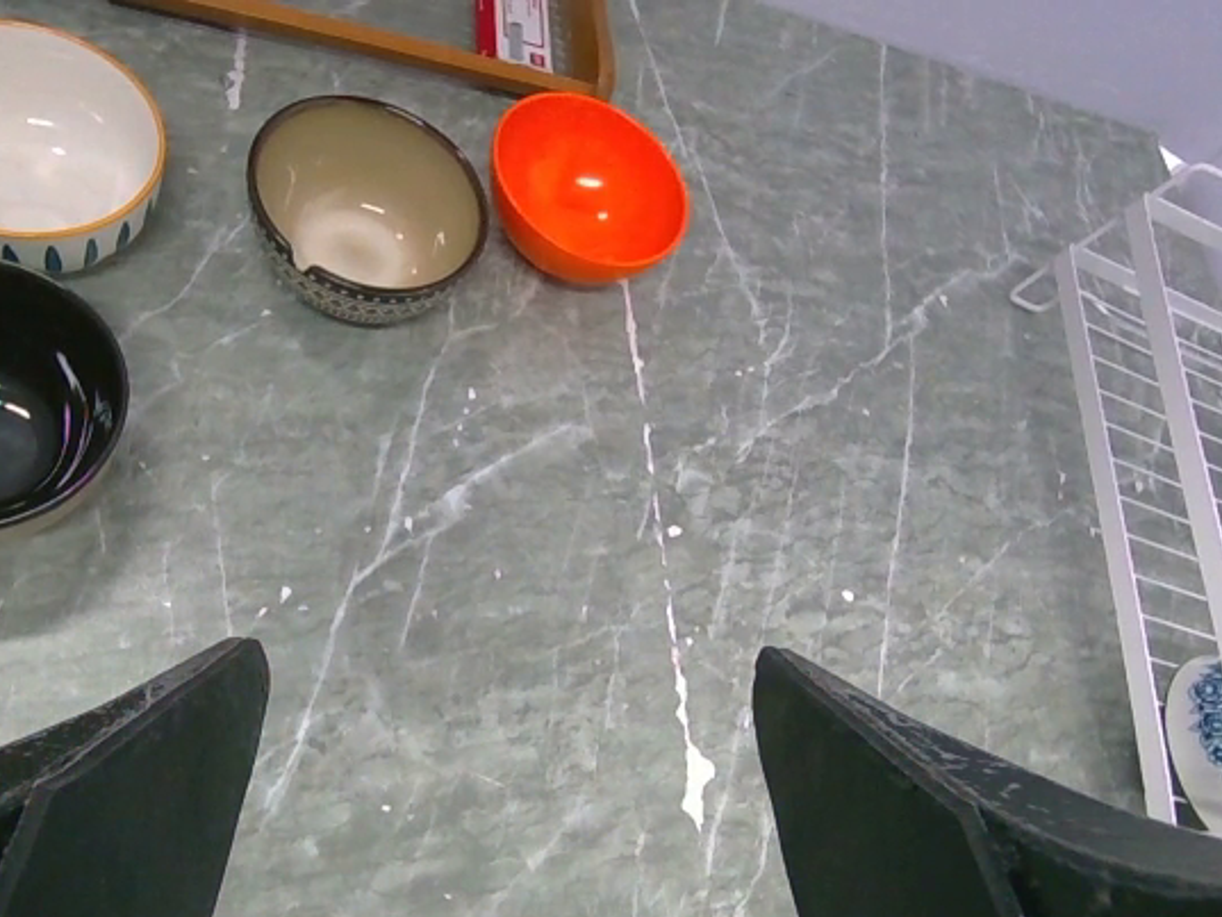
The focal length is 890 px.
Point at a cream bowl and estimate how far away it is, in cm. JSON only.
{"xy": [19, 137], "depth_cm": 39.9}
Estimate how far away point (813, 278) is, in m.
0.585
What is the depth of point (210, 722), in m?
0.124
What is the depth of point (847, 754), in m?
0.107
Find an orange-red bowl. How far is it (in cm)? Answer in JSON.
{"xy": [590, 187], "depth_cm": 50.4}
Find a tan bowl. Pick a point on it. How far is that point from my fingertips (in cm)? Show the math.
Where the fingertips would meet: at (521, 665), depth ≈ 14.9 cm
Tan bowl: at (367, 203), depth ≈ 45.2 cm
Forward = object depth - fingertip depth = 45.2 - 14.9 = 30.3 cm
Right of the fingertips ≈ -7.6 cm
Down from the fingertips ≈ -19.7 cm
Straight-line distance = sqrt(forward^2 + right^2 + down^2) = sqrt(30.3^2 + (-7.6)^2 + (-19.7)^2) = 36.9 cm
